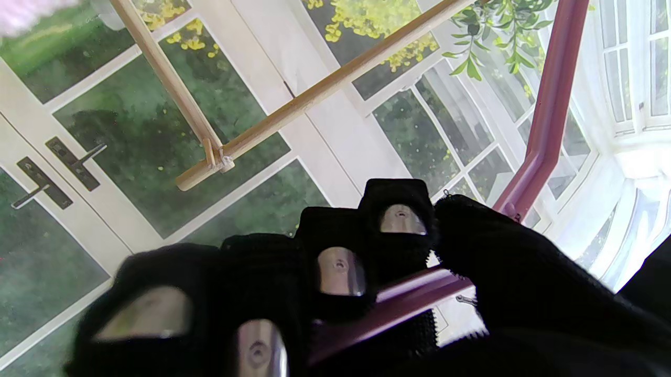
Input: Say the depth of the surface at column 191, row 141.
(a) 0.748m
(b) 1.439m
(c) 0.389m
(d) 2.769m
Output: c
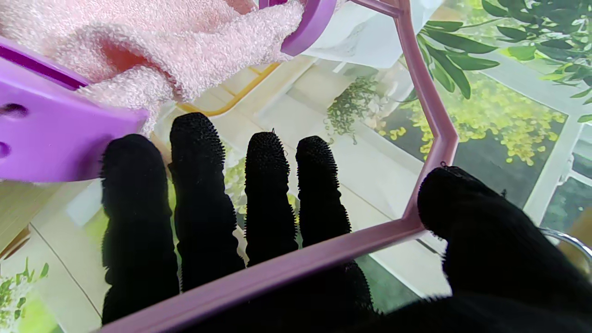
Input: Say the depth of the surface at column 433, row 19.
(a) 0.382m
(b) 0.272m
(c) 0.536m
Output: a
